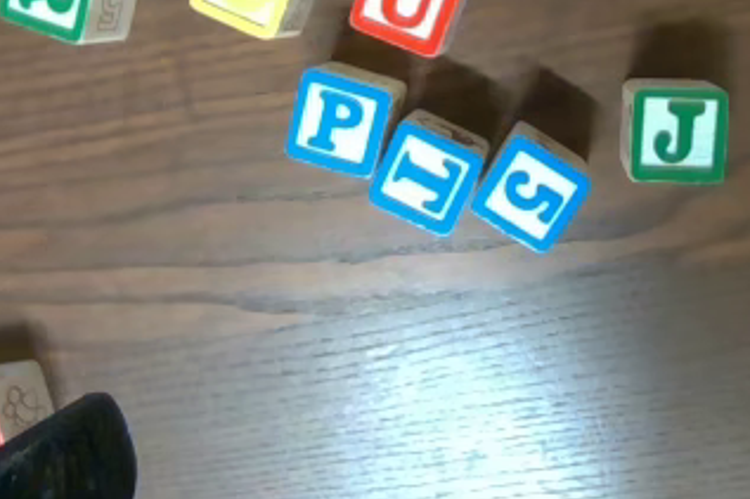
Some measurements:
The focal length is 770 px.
**If the photo is cropped starting at the lower edge, would the blue block located at (535,185) be removed before the green cube located at (673,107)?**
yes

**Which sits closer to the frame's right border: the green cube located at (673,107) or the blue block located at (535,185)?**
the green cube

**If you crop this photo from the top edge downward, is the blue block located at (535,185) the last of the two to be cut away, compared with the green cube located at (673,107)?**
yes

**With pixel columns counted from the left edge, is the green cube located at (673,107)'s column minus the centre column negative or positive?**
positive

